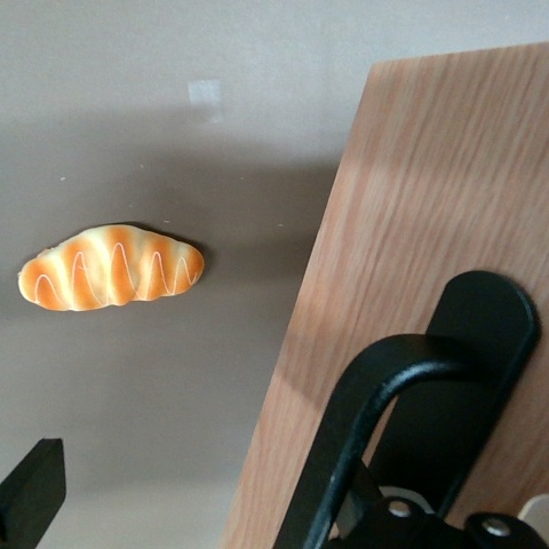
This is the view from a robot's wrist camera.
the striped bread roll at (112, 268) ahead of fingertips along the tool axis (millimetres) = 159
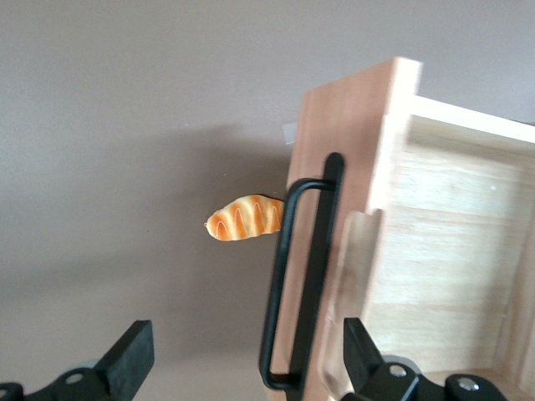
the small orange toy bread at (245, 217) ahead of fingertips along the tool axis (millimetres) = 297
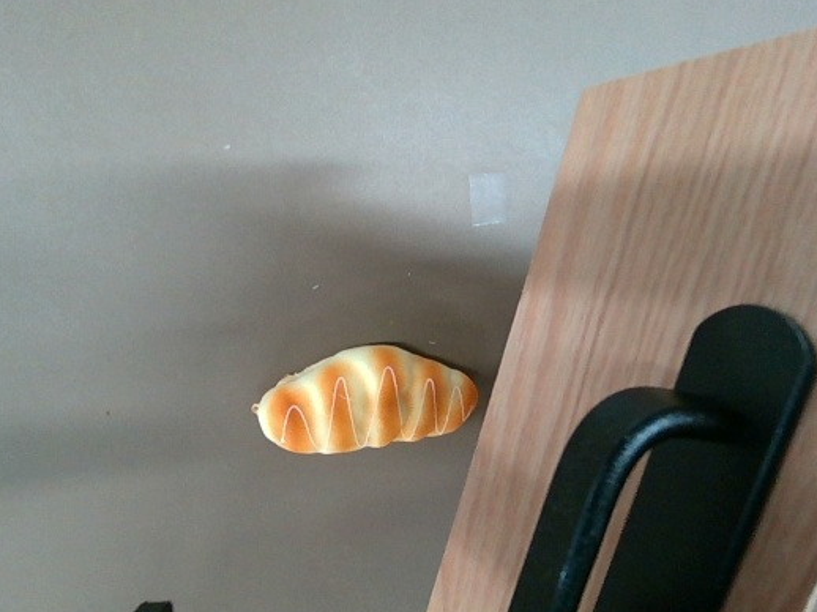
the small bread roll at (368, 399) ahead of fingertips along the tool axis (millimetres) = 187
